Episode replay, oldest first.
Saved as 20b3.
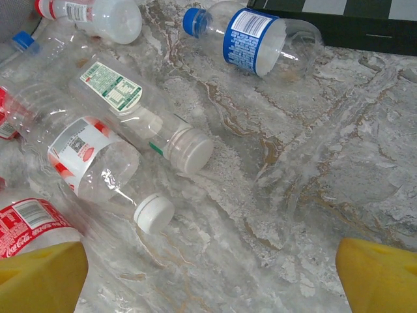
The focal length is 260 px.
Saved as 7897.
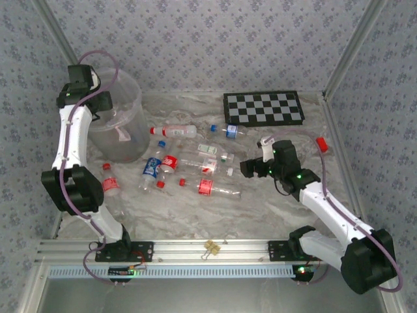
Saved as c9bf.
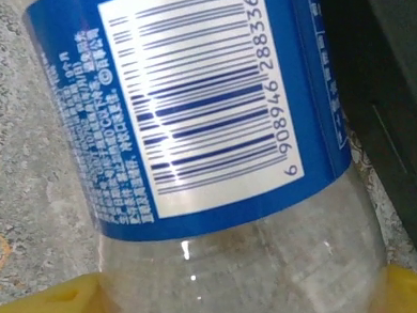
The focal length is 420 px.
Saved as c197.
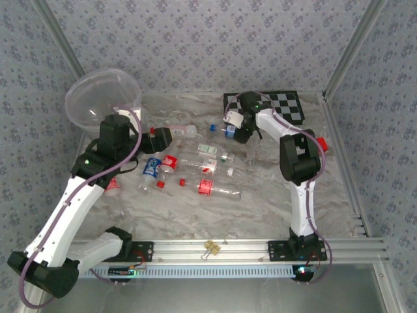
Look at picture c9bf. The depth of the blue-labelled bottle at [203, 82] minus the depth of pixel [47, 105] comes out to -5.3 centimetres.
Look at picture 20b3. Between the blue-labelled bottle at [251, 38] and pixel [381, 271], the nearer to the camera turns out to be pixel [381, 271].
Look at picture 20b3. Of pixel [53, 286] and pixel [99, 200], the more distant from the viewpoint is pixel [99, 200].
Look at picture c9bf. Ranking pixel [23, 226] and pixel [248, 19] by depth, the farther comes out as pixel [23, 226].
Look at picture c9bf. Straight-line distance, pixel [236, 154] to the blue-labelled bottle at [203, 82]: 1.2 centimetres.
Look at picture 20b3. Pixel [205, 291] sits 21.2 centimetres from the camera.
